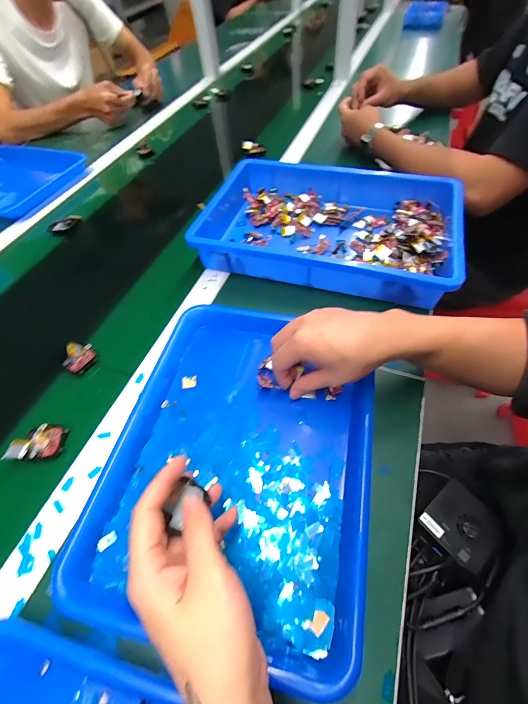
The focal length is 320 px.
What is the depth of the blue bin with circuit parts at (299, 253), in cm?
51.0
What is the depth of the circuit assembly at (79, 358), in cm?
42.1
